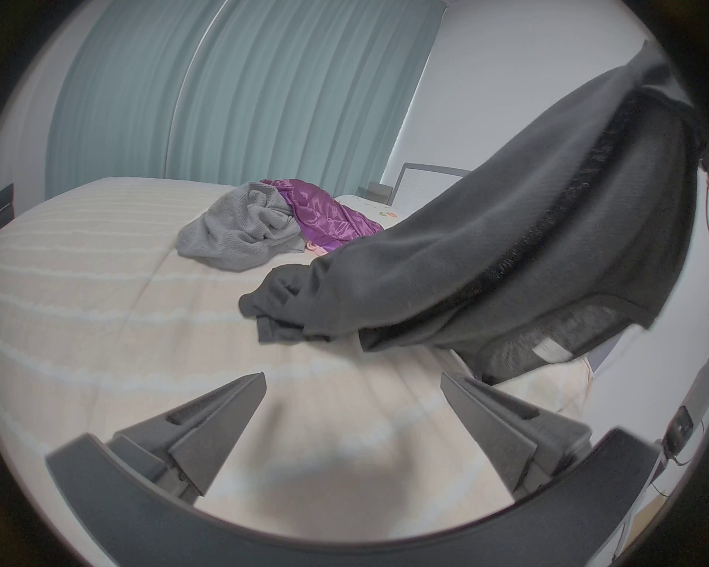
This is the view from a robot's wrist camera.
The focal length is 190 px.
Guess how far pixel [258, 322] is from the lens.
Around 18.7 centimetres

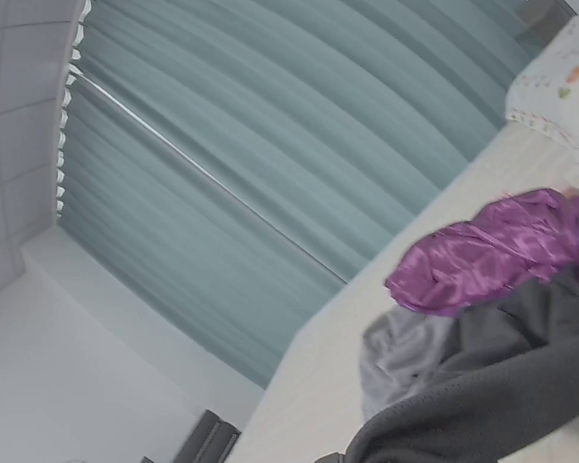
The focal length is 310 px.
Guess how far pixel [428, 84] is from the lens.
Around 128.3 centimetres

